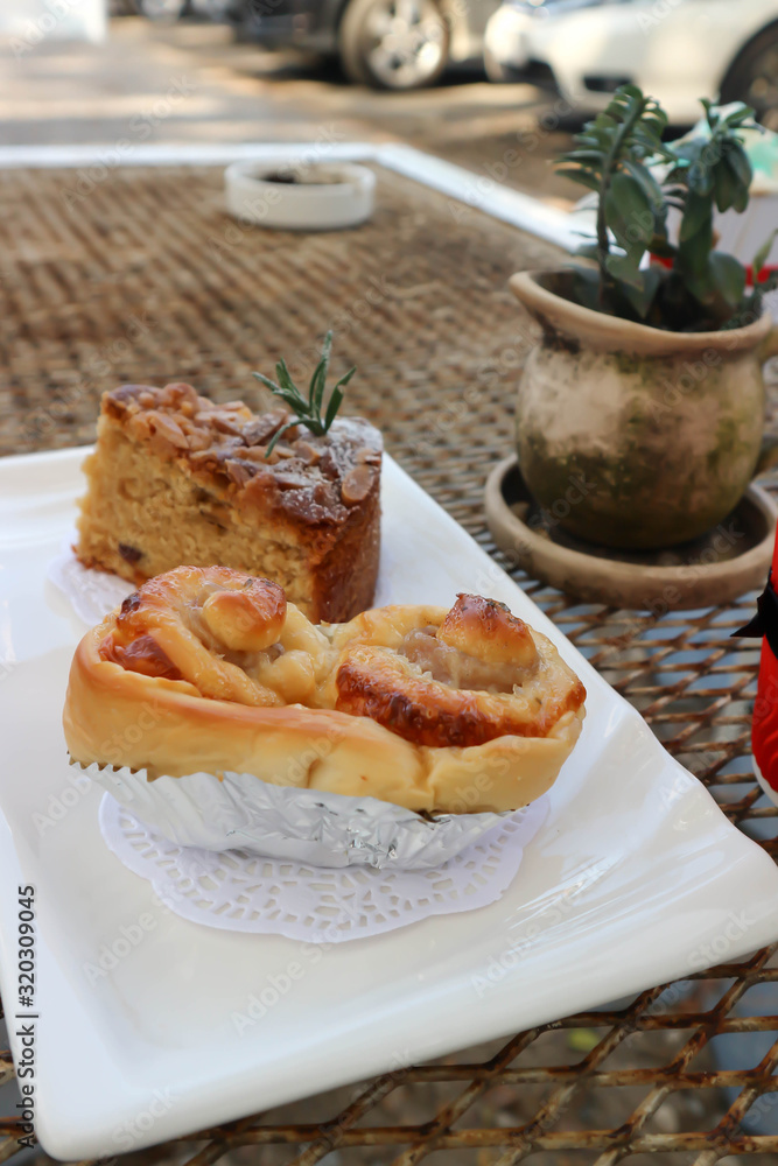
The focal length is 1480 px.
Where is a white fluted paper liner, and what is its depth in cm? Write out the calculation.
Location: (316, 887)
Edge pixels: (117, 856), (512, 880)
Size in the image = √((512 − 117)² + (880 − 856)²) = 396 px
Real size ≈ 9.8 cm
Depth = focal length × real size ÷ size in the image = 1480 × 9.8 ÷ 396 = 36.6 cm
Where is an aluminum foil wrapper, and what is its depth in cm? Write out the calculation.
Location: (291, 819)
Edge pixels: (74, 763), (476, 840)
Size in the image = √((476 − 74)² + (840 − 763)²) = 409 px
Real size ≈ 9.9 cm
Depth = focal length × real size ÷ size in the image = 1480 × 9.9 ÷ 409 = 35.8 cm
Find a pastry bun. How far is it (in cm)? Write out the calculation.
Location: (323, 696)
Edge pixels: (71, 668), (582, 717)
Size in the image = √((582 − 71)² + (717 − 668)²) = 513 px
Real size ≈ 12.4 cm
Depth = focal length × real size ÷ size in the image = 1480 × 12.4 ÷ 513 = 35.8 cm
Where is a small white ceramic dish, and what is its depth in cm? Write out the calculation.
Location: (300, 194)
Edge pixels: (225, 191), (373, 197)
Size in the image = √((373 − 225)² + (197 − 191)²) = 148 px
Real size ≈ 7.9 cm
Depth = focal length × real size ÷ size in the image = 1480 × 7.9 ÷ 148 = 79.0 cm
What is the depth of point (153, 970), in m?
0.341
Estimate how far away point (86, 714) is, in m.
0.358
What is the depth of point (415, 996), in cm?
33.7
